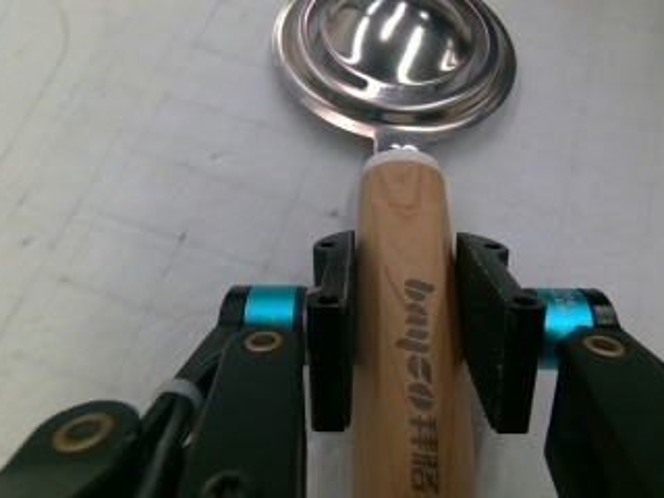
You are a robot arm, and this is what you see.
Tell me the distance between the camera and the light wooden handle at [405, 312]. 8.0 centimeters.
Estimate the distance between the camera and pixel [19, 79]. Approximately 14.0 centimeters.
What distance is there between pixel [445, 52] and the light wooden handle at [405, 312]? About 8.1 centimeters, straight-line.
